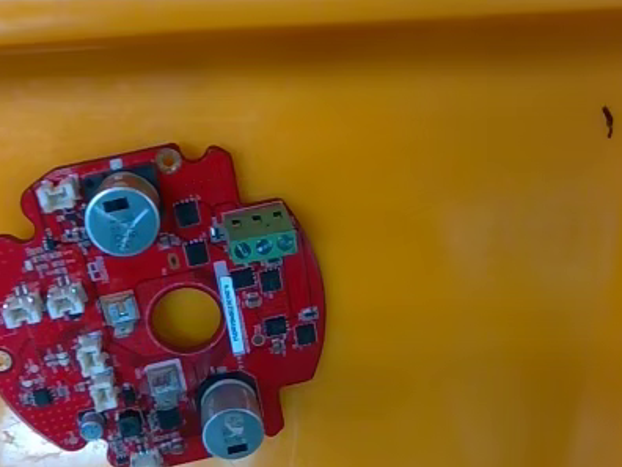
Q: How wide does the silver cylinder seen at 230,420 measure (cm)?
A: 1.6 cm or so.
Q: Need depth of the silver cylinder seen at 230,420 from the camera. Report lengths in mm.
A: 157 mm.
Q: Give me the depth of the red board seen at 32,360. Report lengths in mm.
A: Looks like 164 mm.
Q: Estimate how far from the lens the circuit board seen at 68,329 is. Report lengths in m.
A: 0.161 m.
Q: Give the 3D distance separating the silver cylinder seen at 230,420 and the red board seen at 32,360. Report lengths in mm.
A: approx 55 mm
